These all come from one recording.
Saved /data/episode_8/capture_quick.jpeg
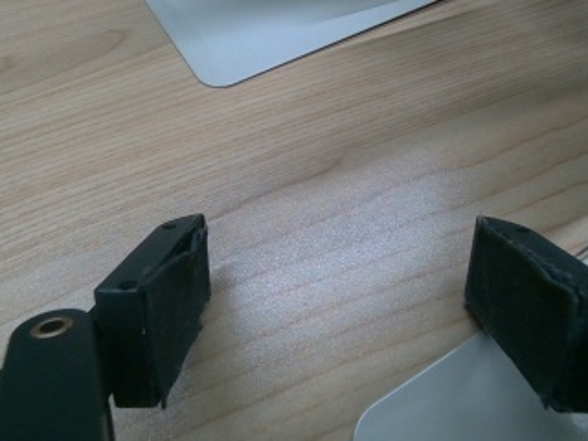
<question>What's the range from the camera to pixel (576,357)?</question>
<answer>It's 0.063 m away.</answer>
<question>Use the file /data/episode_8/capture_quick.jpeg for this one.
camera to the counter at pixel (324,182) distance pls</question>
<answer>Its depth is about 0.123 m.</answer>
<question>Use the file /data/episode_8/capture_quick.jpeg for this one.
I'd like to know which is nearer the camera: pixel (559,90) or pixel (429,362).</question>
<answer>pixel (429,362)</answer>
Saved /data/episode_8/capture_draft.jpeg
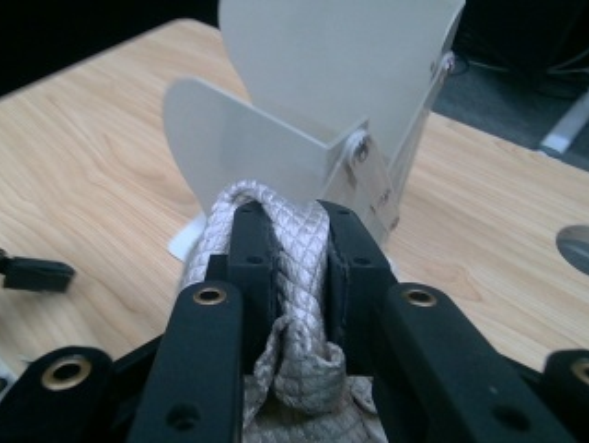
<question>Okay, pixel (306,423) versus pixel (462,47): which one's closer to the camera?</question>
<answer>Pixel (306,423), I think.</answer>
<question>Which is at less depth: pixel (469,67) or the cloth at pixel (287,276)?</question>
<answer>The cloth at pixel (287,276) is nearer.</answer>
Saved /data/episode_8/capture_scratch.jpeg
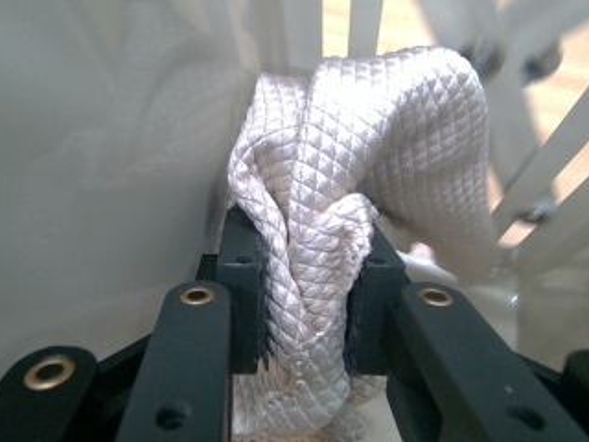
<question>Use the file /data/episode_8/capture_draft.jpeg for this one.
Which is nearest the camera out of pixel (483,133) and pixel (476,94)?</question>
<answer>Should be pixel (483,133).</answer>
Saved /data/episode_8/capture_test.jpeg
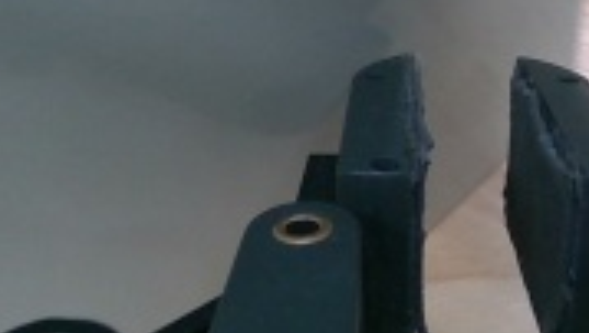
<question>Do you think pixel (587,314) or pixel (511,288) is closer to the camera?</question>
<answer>Pixel (587,314) is nearer the lens.</answer>
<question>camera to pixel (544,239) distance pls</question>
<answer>I'd estimate 0.084 m.</answer>
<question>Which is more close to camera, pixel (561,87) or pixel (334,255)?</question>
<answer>Pixel (334,255) is closer.</answer>
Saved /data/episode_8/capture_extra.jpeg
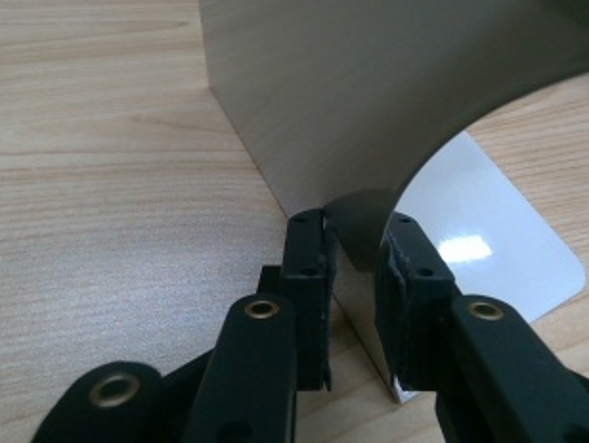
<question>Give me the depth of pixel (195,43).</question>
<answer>0.184 m from the camera.</answer>
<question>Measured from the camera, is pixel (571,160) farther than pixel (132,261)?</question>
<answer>Yes.</answer>
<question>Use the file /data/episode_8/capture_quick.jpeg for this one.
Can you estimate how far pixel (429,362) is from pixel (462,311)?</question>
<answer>The distance is about 0.017 m.</answer>
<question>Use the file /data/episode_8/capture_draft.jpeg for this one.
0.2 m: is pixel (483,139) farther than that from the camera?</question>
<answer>Yes.</answer>
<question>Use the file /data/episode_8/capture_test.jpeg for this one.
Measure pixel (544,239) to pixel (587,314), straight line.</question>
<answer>That's roughly 0.010 m.</answer>
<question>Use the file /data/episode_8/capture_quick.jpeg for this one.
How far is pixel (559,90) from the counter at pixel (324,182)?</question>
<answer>Roughly 0.095 m in a straight line.</answer>
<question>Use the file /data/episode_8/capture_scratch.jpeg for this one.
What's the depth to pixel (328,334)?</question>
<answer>Its depth is about 0.083 m.</answer>
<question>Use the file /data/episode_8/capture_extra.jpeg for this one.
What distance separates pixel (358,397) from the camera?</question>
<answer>Pixel (358,397) sits about 0.113 m away.</answer>
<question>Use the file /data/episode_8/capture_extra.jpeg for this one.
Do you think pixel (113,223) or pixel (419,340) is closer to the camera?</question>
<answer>Pixel (419,340) is closest.</answer>
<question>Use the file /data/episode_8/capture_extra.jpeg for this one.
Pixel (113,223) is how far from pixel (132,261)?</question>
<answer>roughly 0.016 m</answer>
